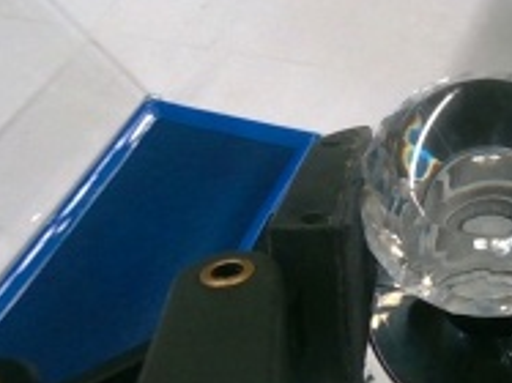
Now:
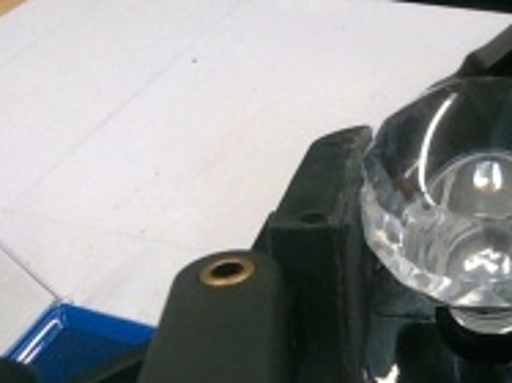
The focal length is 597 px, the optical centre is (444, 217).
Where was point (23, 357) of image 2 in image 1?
[128, 140]
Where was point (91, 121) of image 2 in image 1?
out of view
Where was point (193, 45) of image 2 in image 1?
out of view
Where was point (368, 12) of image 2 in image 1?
out of view
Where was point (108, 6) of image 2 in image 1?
out of view
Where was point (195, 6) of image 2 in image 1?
out of view
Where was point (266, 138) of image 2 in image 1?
out of view
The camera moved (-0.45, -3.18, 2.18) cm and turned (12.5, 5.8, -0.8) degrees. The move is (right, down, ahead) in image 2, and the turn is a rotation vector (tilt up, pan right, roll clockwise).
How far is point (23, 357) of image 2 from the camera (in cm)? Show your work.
Match in image 1: (128, 140)
Lens distortion: too large to triangulate
Depth by eye ≈ 21.0 cm
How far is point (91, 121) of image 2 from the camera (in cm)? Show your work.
Match in image 1: out of view, so can't triangulate
Depth by eye ≈ 34.3 cm
